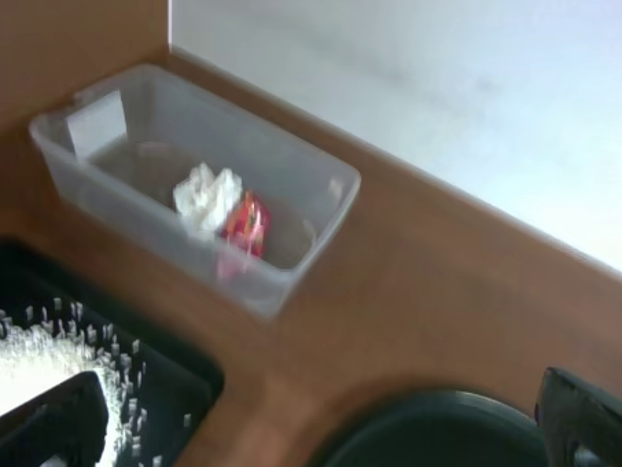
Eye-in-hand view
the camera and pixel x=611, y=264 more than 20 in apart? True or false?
True.
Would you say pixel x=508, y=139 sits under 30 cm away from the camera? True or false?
False.
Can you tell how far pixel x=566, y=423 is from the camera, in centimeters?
Maybe 8.3 cm.
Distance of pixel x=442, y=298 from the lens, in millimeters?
558 mm or so.
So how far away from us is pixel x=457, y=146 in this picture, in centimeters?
About 66.3 cm from the camera.
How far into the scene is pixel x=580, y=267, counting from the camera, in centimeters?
About 66.0 cm.
